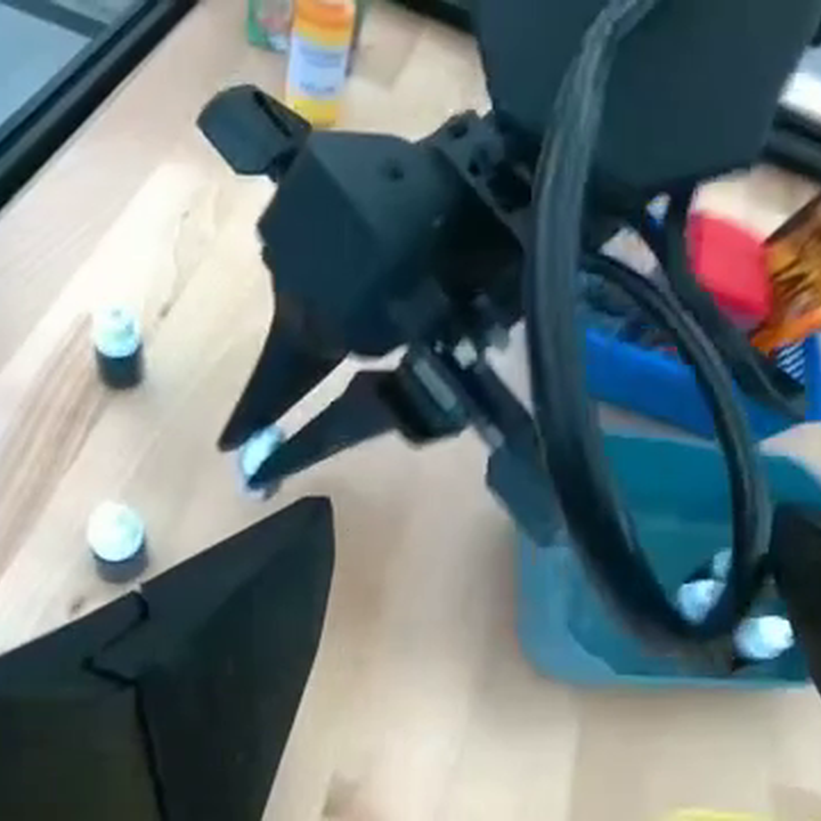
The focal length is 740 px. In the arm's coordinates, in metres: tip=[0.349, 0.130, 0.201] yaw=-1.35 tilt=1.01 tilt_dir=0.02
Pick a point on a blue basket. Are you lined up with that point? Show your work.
Blue basket: pixel (639, 377)
Spot straight below the gripper: (348, 775)
Gap right in the picture ≈ 0.124 m
Gap up in the picture ≈ 0.186 m
Picture right, in the arm's axes = (cos(yaw), sin(yaw)) = (cos(-1.35), sin(-1.35)) = (0.219, -0.976)
Picture up, in the arm's axes = (-sin(yaw), cos(yaw)) = (0.976, 0.219)
Move = gap right * picture right + gap up * picture up = 0.124 * (0.219, -0.976) + 0.186 * (0.976, 0.219) = (0.209, -0.080) m
Target = tip + move = (0.349, 0.130) + (0.209, -0.080) = (0.558, 0.050) m
Length of the move = sqrt(0.209^2 + (-0.080)^2) = 0.224 m
Lined up (within 0.02 m)? 0.224 >= 0.02, so no
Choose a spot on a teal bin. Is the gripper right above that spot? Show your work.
Teal bin: pixel (557, 619)
Spot straight below the gripper: (348, 775)
Gap right in the picture ≈ 0.065 m
Gap up in the picture ≈ 0.048 m
Picture right, in the arm's axes = (cos(yaw), sin(yaw)) = (cos(-1.35), sin(-1.35)) = (0.219, -0.976)
Picture up, in the arm's axes = (-sin(yaw), cos(yaw)) = (0.976, 0.219)
Move = gap right * picture right + gap up * picture up = 0.065 * (0.219, -0.976) + 0.048 * (0.976, 0.219) = (0.061, -0.053) m
Target = tip + move = (0.349, 0.130) + (0.061, -0.053) = (0.410, 0.077) m
Length of the move = sqrt(0.061^2 + (-0.053)^2) = 0.081 m
Lined up (within 0.02 m)? 0.081 >= 0.02, so no
